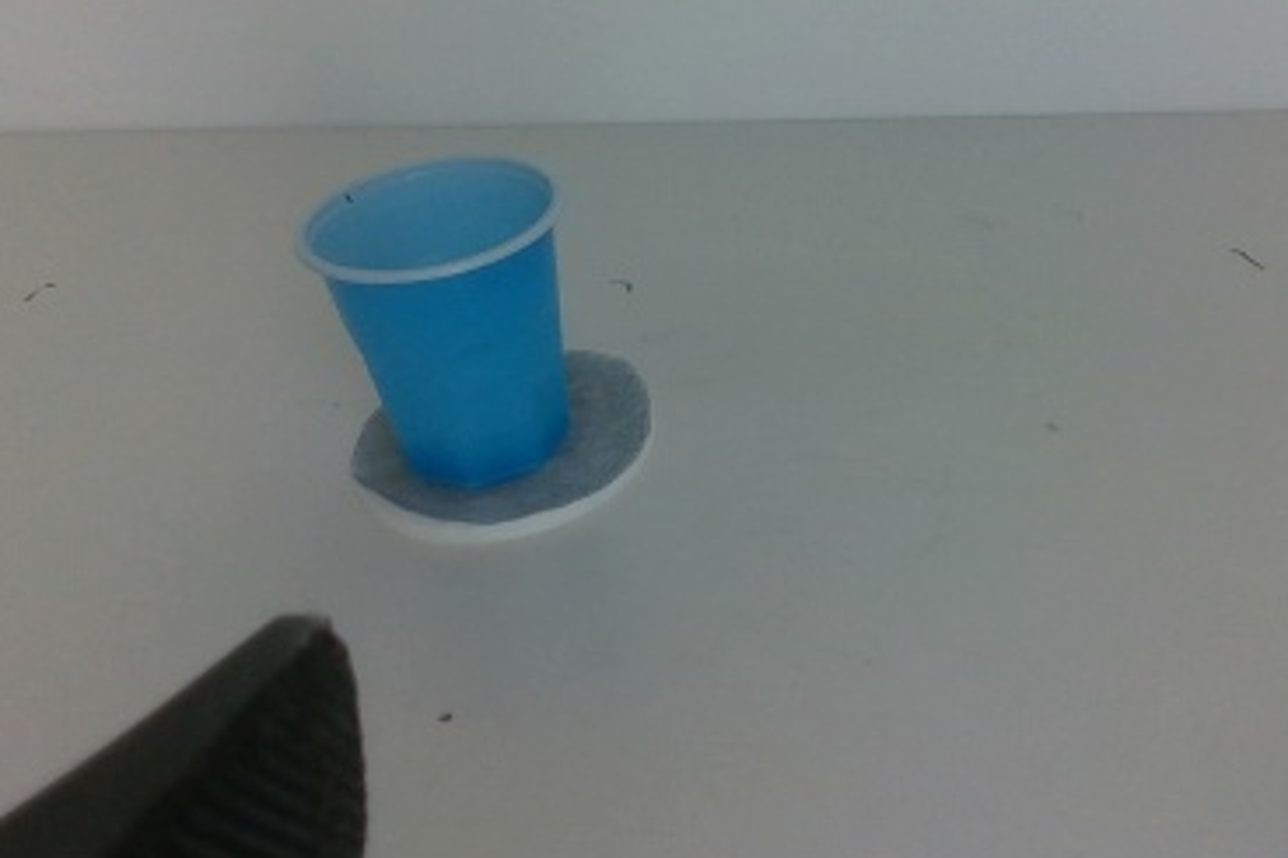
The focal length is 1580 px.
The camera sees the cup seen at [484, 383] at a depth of 42 cm.
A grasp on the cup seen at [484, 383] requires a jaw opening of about 6 cm.
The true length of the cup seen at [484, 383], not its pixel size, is 9 cm.
